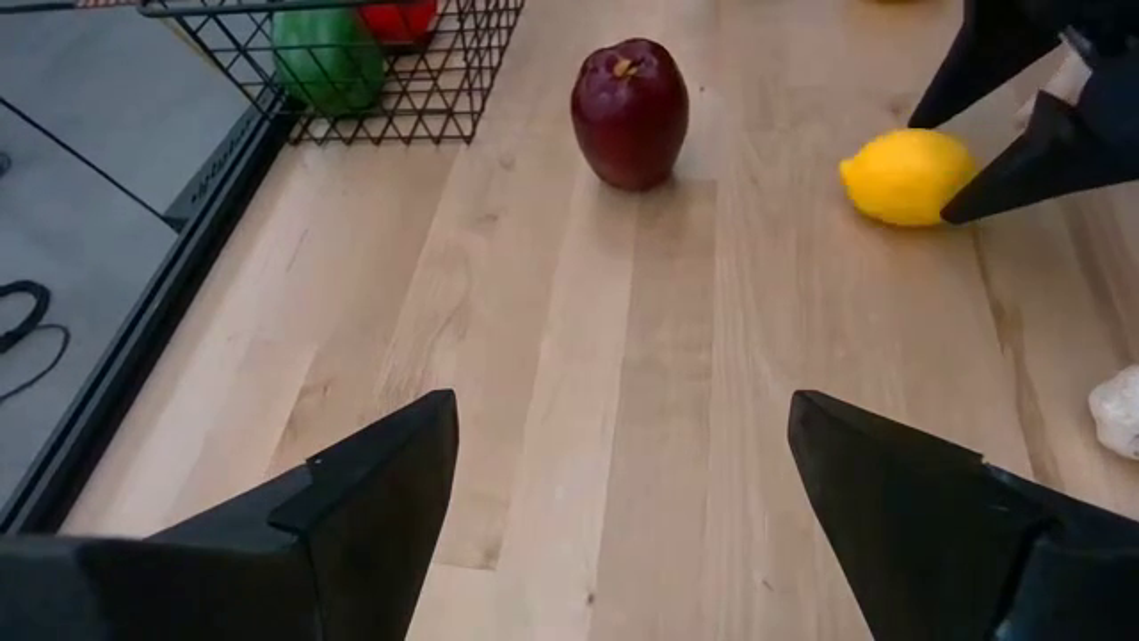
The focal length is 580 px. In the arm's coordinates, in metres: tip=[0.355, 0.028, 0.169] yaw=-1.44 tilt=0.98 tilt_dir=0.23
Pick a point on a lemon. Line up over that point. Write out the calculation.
Lemon: at (912, 168)
Where the gripper would land: (659, 602)
Error right in the picture: about 0.152 m
Error up in the picture: about 0.197 m
Picture right, in the arm's axes = (cos(yaw), sin(yaw)) = (cos(-1.44), sin(-1.44)) = (0.130, -0.991)
Picture up, in the arm's axes = (-sin(yaw), cos(yaw)) = (0.991, 0.130)
Move = error right * picture right + error up * picture up = 0.152 * (0.130, -0.991) + 0.197 * (0.991, 0.130) = (0.215, -0.125) m
New position = tip + move = (0.355, 0.028) + (0.215, -0.125) = (0.570, -0.097) m
Distance to move = sqrt(0.215^2 + (-0.125)^2) = 0.249 m
Lined up before moving (within 0.02 m)? 0.249 >= 0.02, so no
